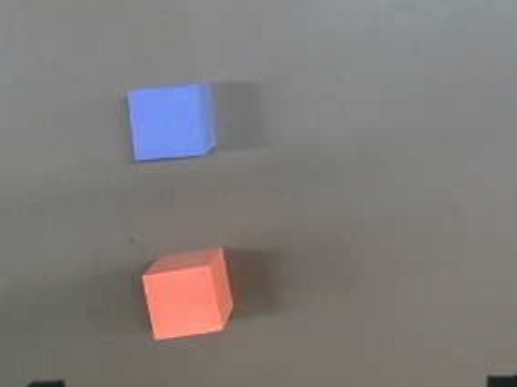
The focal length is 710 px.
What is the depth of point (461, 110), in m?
0.656
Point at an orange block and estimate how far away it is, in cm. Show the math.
Location: (187, 288)
Opposite edges: (181, 254), (194, 334)
Apparent size = sqrt((194 - 181)^2 + (334 - 254)^2) = 81 px
True size: about 7.2 cm
Depth = focal length * true size / apparent size = 710 * 7.2 / 81 = 63.1 cm
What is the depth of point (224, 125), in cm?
66.7
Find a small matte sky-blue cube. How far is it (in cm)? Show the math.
Location: (171, 118)
Opposite edges: (169, 86), (175, 156)
Apparent size = sqrt((175 - 169)^2 + (156 - 86)^2) = 70 px
True size: about 5.9 cm
Depth = focal length * true size / apparent size = 710 * 5.9 / 70 = 59.8 cm
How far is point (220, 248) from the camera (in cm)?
68.0
